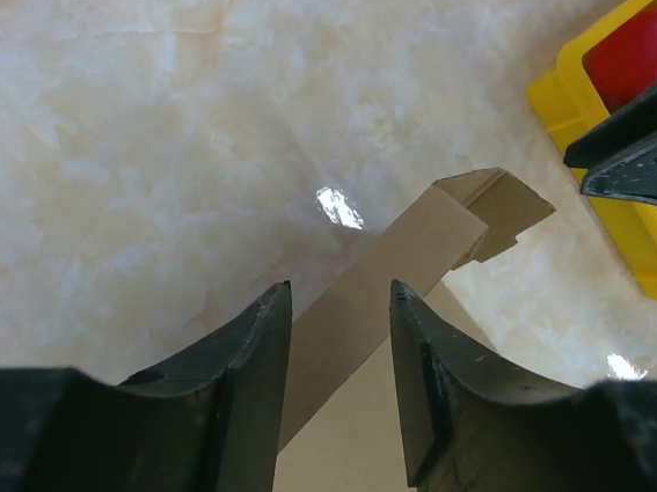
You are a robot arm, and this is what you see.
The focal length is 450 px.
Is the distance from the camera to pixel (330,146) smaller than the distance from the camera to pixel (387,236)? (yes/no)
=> No
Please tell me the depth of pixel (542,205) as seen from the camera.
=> About 20.1 cm.
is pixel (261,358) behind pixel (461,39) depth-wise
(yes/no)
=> No
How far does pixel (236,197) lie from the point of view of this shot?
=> The depth is 29.0 cm.
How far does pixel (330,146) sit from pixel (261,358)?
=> Looks like 24.1 cm.
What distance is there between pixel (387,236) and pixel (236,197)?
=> Roughly 13.9 cm in a straight line.
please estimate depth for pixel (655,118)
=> 23.6 cm, roughly.
